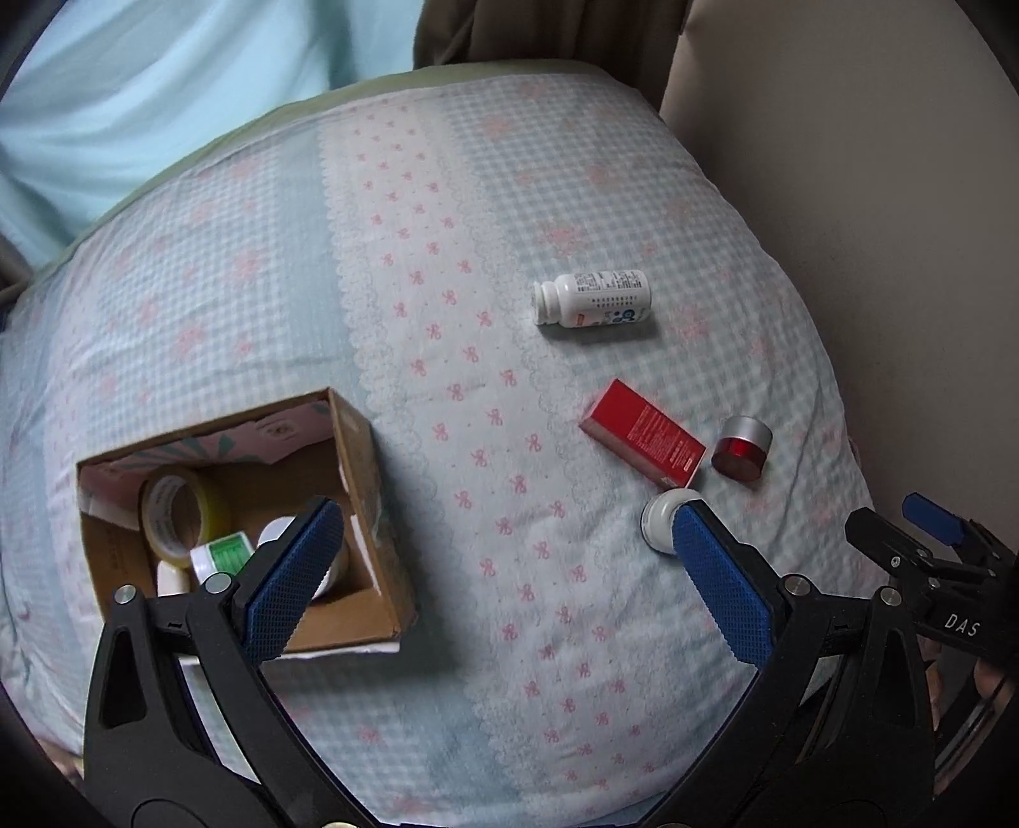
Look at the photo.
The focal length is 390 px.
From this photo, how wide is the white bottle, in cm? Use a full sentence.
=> Measured across, the white bottle comes to 4.8 cm.
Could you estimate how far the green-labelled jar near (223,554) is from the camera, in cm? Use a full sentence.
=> Looking through the camera, the green-labelled jar near (223,554) is about 22.4 cm away.
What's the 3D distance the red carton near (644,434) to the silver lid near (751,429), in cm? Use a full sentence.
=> The silver lid lies at a distance from the red carton of about 10.7 cm.
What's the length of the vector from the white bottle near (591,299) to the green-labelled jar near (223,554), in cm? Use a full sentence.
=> The distance separating the white bottle and the green-labelled jar near (223,554) is roughly 37.3 cm.
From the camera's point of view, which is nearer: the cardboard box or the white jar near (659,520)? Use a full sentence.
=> Looking at the cardboard box and the white jar near (659,520), the camera sits closer to the cardboard box.
